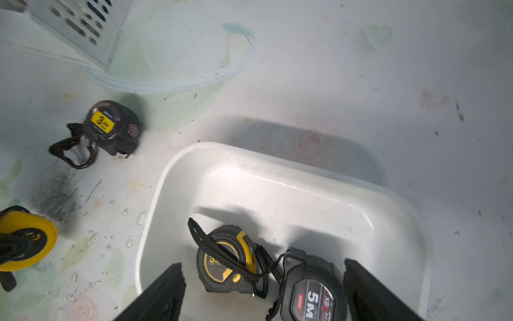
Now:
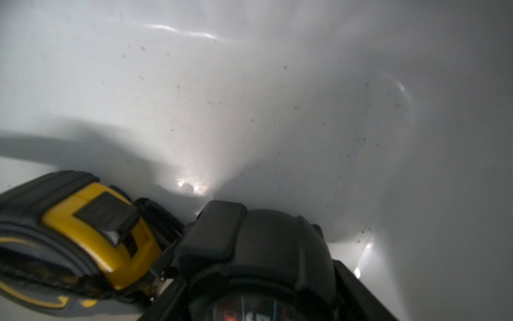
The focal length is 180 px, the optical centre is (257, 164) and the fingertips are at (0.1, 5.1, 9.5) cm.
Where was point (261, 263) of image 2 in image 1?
[317, 265]
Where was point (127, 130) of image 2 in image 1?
[257, 212]
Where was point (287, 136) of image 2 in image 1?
[319, 223]
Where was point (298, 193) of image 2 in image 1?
[324, 250]
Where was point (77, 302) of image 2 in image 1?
[232, 277]
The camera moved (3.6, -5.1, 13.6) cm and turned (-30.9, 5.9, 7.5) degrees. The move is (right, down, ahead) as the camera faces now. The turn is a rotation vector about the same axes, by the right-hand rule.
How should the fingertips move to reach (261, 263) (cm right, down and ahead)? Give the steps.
Same point in image 1: (317, 265)
Lens distortion: small, but non-square pixels can throw off triangulation
Estimated depth: about 6.3 cm
Right of the camera: about 0.2 cm
Down from the camera: about 3.2 cm
From the fingertips = (right, down, depth) - fingertips = (0.2, 3.2, 6.3) - (0.1, 5.1, 9.5) = (0.1, -1.9, -3.2) cm
If I closed now, would that point be between the fingertips? no
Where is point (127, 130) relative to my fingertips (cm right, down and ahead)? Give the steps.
Same point in image 1: (257, 212)
Lens distortion: small
With the camera's turn undone = (257, 212) rotated by (30.9, -5.9, -7.5) degrees = (238, 114)
Shift in x = 238 - 127 = 111 px
Pixels from centre = 238 - 257 = -19 px
Depth = (focal length * move right - pixels from centre * move ahead) / shift = (180 * 3.6 - (-19) * 13.6) / 111 = (648 - (-258.4)) / 111 = 906.4 / 111 = 8.2 cm
Right of the camera = (x - centre x) * depth / focal length = (127 - 257) * 8.2 / 180 = -5.9 cm
Down from the camera = (y - centre y) * depth / focal length = (130 - 164) * 8.2 / 180 = -1.5 cm
From the fingertips = (right, down, depth) - fingertips = (-5.9, -1.5, 8.2) - (0.1, 5.1, 9.5) = (-6.0, -6.6, -1.3) cm
If I closed now, would that point be between the fingertips? no
